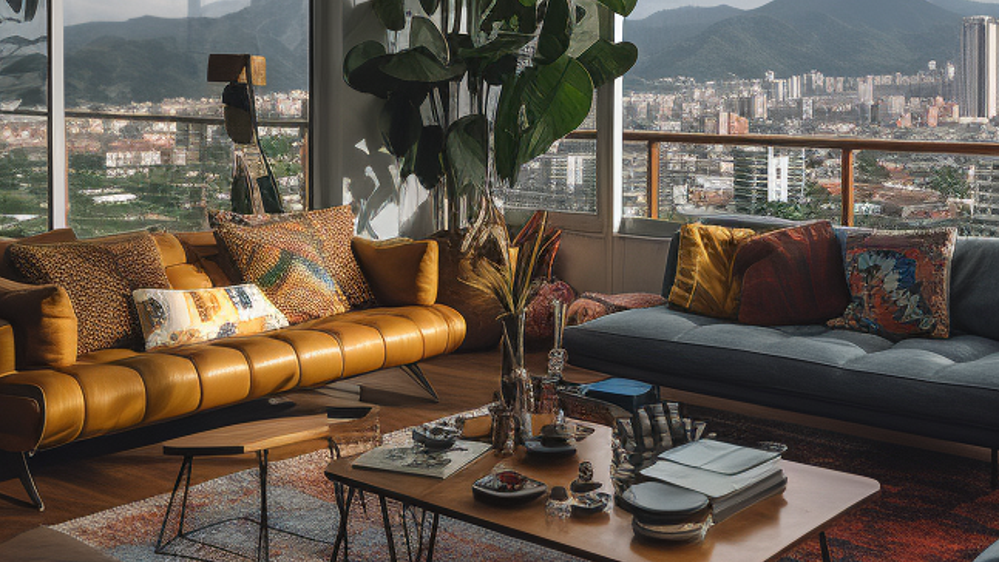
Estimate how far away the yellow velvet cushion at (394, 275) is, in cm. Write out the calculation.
Edge pixels: (352, 247), (438, 247)
True size ≈ 38.0 cm
Apparent size = 438 - 352 = 86 px
Focal length ≈ 1190 px
Distance = focal length · true size / apparent size = 1190 · 38.0 / 86 = 525.8 cm
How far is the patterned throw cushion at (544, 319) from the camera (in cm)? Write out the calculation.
Edge pixels: (563, 280), (528, 349)
True size ≈ 38.2 cm
Apparent size = √((563 - 528)² + (349 - 280)²) = 77 px
Distance = focal length · true size / apparent size = 1190 · 38.2 / 77 = 590.4 cm
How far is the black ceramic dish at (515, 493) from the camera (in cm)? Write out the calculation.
Edge pixels: (471, 489), (548, 489)
True size ≈ 17.2 cm
Apparent size = 548 - 471 = 77 px
Distance = focal length · true size / apparent size = 1190 · 17.2 / 77 = 265.8 cm
